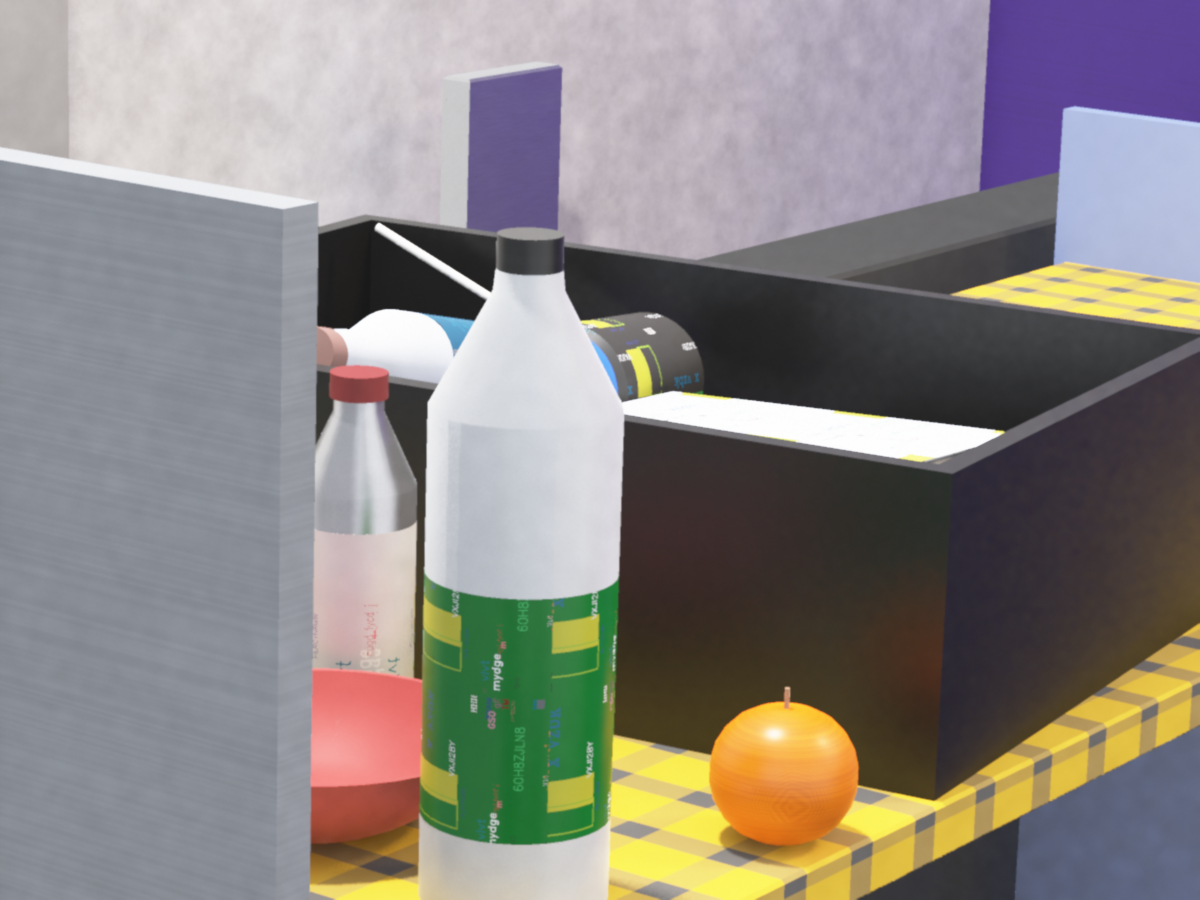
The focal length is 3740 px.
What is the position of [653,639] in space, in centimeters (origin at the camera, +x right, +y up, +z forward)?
(2.8, -9.8, 194.0)

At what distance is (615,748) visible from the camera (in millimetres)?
1943

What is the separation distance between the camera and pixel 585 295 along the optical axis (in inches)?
93.35

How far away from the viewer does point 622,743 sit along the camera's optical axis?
1.951 meters

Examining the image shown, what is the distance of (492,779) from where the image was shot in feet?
5.500

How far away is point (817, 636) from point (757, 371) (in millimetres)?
452

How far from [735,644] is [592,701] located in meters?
0.245

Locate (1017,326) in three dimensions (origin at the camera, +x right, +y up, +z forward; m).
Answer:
(0.249, 0.074, 2.228)

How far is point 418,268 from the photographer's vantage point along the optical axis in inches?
95.63

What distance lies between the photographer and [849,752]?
1796mm

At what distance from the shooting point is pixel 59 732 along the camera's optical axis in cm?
149.1

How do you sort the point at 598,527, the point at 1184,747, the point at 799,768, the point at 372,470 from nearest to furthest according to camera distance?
the point at 598,527, the point at 799,768, the point at 372,470, the point at 1184,747

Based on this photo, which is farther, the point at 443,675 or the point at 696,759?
the point at 696,759

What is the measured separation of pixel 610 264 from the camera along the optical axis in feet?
7.735

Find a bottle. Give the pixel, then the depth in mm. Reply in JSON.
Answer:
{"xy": [363, 533], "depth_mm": 1899}

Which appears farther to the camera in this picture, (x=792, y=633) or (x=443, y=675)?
(x=792, y=633)

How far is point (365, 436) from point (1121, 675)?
473 millimetres

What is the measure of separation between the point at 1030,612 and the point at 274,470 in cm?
66.2
